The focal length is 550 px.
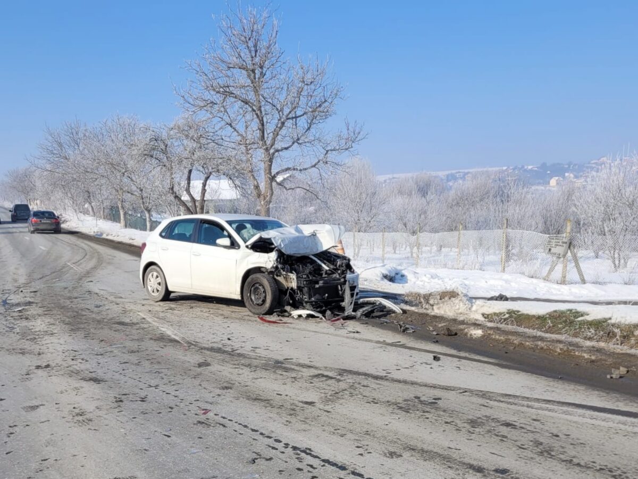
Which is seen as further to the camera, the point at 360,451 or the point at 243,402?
the point at 243,402

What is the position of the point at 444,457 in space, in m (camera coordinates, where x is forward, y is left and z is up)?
(3.91, -0.90, -1.55)

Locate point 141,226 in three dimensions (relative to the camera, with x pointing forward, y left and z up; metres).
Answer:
(42.28, 13.70, 0.96)

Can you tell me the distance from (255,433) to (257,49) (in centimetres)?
1816

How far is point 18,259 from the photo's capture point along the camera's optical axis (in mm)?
19500

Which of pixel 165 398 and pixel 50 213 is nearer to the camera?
pixel 165 398

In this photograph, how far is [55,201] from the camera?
7050cm

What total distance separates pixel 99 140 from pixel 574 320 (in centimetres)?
4557

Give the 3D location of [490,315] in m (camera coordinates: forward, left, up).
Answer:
(9.09, -2.85, -1.26)

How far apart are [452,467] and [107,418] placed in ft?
9.53

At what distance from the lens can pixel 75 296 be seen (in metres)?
11.5

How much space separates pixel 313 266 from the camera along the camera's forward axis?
30.3 ft

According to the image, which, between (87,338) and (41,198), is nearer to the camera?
(87,338)

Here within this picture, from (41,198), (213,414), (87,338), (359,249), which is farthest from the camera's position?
(41,198)

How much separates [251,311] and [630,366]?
554 centimetres

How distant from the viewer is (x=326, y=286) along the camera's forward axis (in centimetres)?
908

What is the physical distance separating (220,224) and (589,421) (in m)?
6.89

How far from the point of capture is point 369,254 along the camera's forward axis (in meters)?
32.4

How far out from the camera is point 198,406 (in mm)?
4977

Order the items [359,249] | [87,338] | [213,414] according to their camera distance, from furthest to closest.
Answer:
[359,249], [87,338], [213,414]

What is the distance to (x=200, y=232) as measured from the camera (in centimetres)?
1006

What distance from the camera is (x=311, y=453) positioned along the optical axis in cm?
397

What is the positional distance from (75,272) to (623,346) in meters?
13.9
